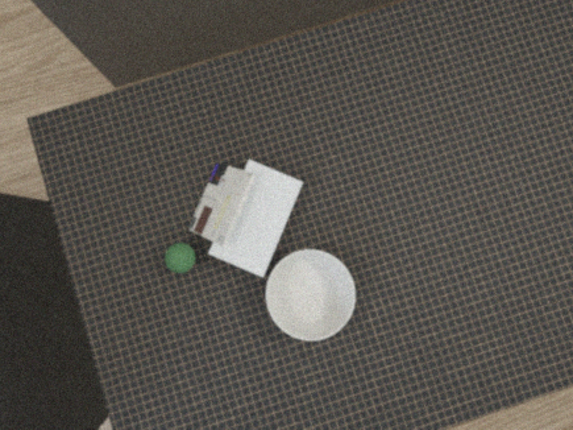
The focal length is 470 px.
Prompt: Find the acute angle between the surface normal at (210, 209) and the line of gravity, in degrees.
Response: around 43°

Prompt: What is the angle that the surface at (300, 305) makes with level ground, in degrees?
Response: around 0°

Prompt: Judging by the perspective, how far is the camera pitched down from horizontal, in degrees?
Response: around 86°

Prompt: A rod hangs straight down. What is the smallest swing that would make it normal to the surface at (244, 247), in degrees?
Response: around 0°

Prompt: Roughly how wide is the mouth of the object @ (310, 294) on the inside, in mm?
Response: around 109 mm

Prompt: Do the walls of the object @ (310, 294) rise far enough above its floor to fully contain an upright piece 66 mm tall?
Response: no

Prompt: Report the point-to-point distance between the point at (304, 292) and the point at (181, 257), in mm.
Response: around 173 mm

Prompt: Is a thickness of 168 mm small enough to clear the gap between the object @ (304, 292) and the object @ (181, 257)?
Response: no

